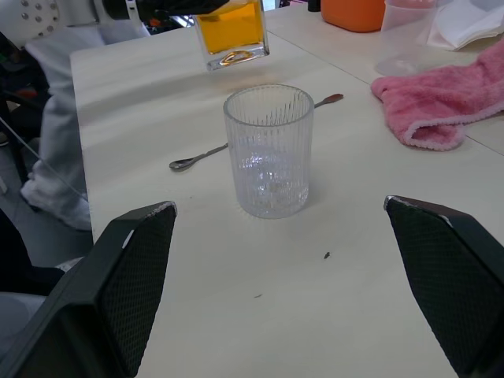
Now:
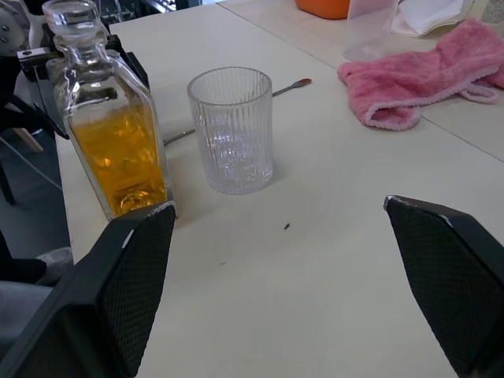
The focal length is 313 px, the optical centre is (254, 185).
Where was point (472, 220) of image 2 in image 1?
on the gripper
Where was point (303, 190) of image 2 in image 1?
[341, 215]
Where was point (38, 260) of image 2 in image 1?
[58, 269]
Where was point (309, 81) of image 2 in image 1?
[341, 97]
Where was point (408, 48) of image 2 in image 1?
[444, 62]
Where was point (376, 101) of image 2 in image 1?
[416, 118]
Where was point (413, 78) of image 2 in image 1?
[456, 94]
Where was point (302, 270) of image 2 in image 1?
[345, 306]
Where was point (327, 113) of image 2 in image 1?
[363, 131]
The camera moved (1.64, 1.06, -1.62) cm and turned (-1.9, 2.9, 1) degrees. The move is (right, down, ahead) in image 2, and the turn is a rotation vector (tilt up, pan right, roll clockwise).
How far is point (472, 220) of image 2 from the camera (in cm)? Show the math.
Match in image 1: it moves with the camera, so can't triangulate
Depth by eye ≈ 7.4 cm
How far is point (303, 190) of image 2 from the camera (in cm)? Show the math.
Match in image 1: (341, 215)
Lens distortion: small
With the camera's turn undone = (341, 215) rotated by (1.9, -2.9, -1) degrees = (324, 203)
Parallax in x = 324 − 303 = 21 px
Pixels from centre = 324 − 254 = 70 px
Depth = (focal length × move right − pixels from centre × move ahead) ÷ parallax = (313 × 1.64 − 70 × (-1.62)) ÷ 21 = (513.32 − (-113.4)) ÷ 21 = 626.72 ÷ 21 = 29.8 cm
